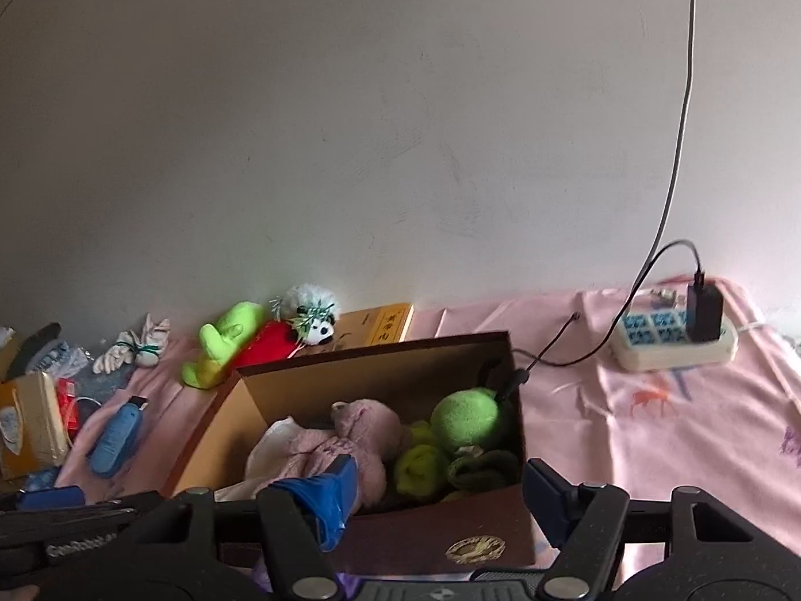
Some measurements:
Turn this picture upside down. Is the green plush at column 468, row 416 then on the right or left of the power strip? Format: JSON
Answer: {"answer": "right"}
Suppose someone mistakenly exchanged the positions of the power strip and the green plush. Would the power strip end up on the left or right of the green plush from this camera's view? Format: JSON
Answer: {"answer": "left"}
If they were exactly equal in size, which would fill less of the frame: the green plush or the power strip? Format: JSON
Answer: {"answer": "the power strip"}
